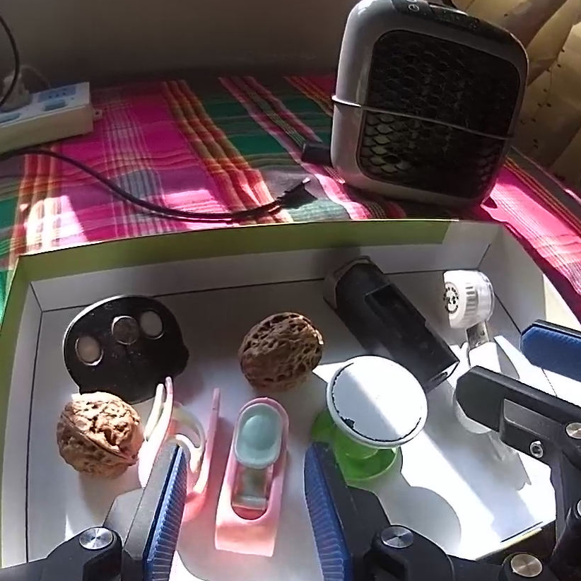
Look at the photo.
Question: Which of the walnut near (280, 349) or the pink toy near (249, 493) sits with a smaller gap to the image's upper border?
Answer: the walnut

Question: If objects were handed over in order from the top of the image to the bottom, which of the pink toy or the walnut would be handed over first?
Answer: the walnut

